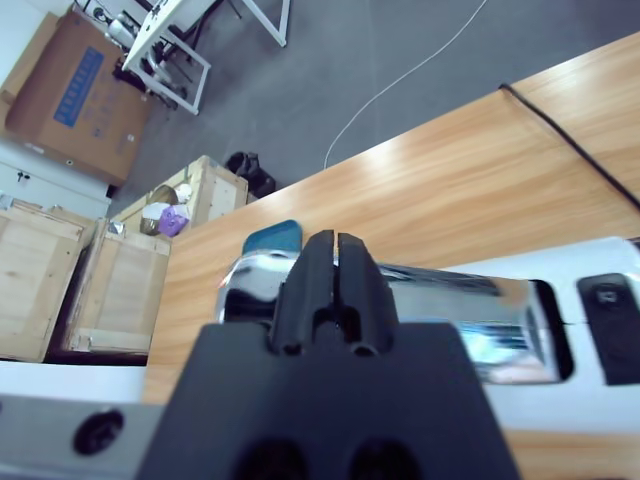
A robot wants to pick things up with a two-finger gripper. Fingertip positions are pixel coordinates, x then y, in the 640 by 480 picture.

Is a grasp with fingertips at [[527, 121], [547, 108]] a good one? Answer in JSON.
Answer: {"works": true}

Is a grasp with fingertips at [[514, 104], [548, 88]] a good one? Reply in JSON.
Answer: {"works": false, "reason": "off_balance"}

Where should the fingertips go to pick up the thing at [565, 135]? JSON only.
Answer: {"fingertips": [[534, 128], [555, 114]]}

